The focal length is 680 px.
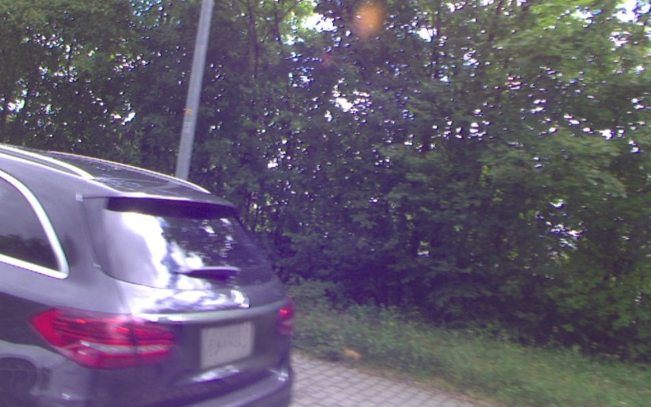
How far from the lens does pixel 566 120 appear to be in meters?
7.21

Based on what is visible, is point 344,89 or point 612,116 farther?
point 344,89

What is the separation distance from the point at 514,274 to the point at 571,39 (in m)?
2.66

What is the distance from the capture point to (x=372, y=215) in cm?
806

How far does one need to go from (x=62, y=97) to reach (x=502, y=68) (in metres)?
6.15

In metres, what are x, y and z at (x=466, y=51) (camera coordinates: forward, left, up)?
(7.87, -1.61, 1.69)

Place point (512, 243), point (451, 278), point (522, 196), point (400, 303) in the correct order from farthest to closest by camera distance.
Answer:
point (400, 303) > point (512, 243) > point (451, 278) > point (522, 196)

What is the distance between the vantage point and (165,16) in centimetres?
1017

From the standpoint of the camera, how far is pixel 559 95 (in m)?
6.95

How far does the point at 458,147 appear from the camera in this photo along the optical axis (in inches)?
285

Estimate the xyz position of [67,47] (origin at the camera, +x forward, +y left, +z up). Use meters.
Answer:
(8.69, 3.44, 2.00)

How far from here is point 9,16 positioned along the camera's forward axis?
8.67 metres

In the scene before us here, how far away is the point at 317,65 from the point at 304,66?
0.17 m

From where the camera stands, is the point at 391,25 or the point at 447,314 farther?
the point at 391,25

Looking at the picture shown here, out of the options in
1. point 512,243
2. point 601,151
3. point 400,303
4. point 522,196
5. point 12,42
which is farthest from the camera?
point 12,42

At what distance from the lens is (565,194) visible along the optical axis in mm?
6560

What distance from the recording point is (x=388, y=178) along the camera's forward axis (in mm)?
7653

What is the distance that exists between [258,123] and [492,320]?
160 inches

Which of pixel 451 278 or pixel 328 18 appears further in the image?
pixel 328 18

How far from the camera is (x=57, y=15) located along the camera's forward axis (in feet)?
28.2

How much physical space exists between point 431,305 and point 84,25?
18.7 ft

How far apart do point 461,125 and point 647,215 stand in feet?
6.14

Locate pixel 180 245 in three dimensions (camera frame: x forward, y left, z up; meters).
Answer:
(3.85, 0.84, -0.23)
